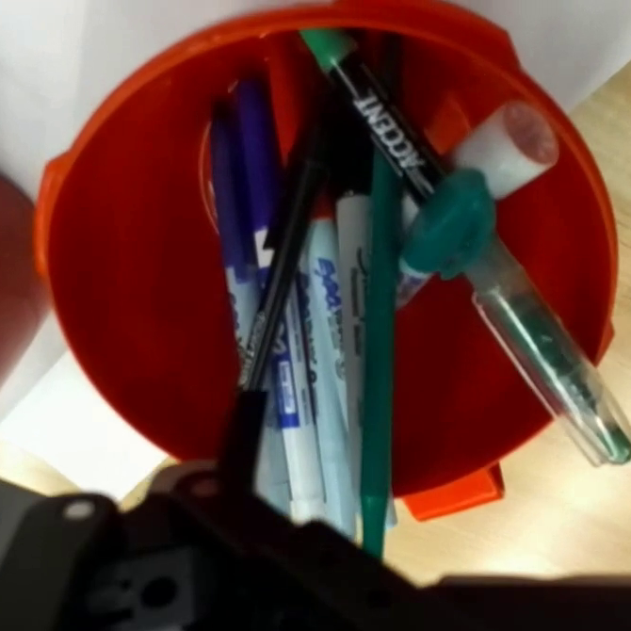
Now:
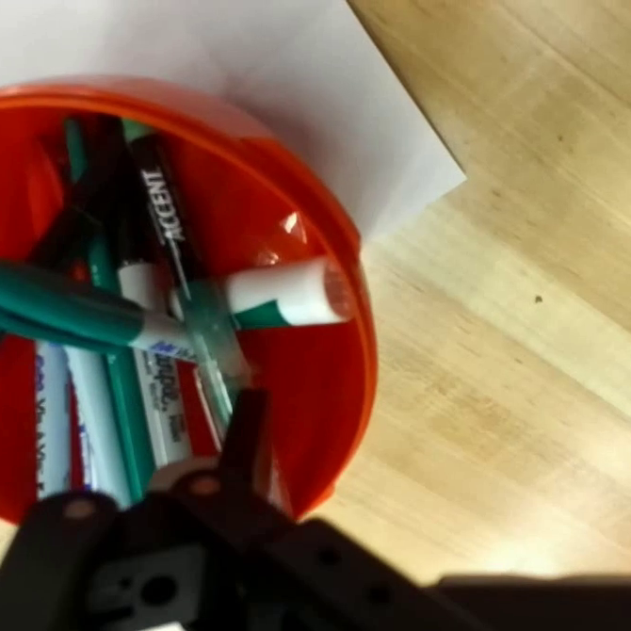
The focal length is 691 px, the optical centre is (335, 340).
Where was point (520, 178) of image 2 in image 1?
out of view
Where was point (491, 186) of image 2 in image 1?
out of view
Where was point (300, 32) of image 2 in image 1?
out of view
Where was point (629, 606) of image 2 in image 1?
on the gripper
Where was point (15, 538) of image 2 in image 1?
on the gripper
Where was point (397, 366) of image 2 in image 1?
hidden
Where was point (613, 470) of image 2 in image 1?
out of view
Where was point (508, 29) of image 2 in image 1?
out of view
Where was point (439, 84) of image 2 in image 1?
out of view
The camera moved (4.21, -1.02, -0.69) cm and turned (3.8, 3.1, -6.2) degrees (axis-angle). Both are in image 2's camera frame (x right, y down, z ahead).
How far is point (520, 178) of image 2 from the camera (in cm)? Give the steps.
Same point in image 1: out of view, so can't triangulate
Depth ≈ 22.2 cm
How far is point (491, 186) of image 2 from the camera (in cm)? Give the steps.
Same point in image 1: out of view, so can't triangulate
Depth ≈ 22.4 cm
